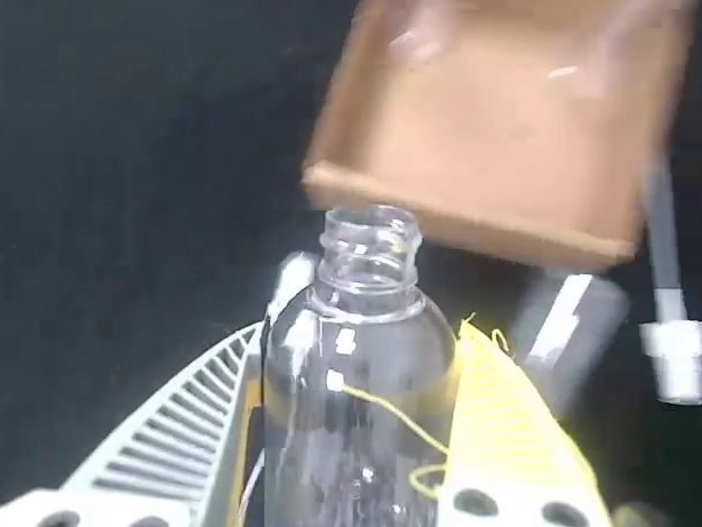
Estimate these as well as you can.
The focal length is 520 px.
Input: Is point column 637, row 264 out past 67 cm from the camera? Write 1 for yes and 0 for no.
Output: 0
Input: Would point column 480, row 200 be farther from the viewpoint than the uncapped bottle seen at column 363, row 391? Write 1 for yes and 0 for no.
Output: 1
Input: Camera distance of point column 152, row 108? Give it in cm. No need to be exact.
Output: Looks like 33 cm.
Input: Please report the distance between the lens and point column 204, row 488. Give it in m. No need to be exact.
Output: Estimated at 0.08 m.
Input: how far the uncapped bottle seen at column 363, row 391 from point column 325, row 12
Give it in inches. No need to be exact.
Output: Estimated: 12 in.
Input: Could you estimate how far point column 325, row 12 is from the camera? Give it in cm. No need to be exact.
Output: Roughly 33 cm.
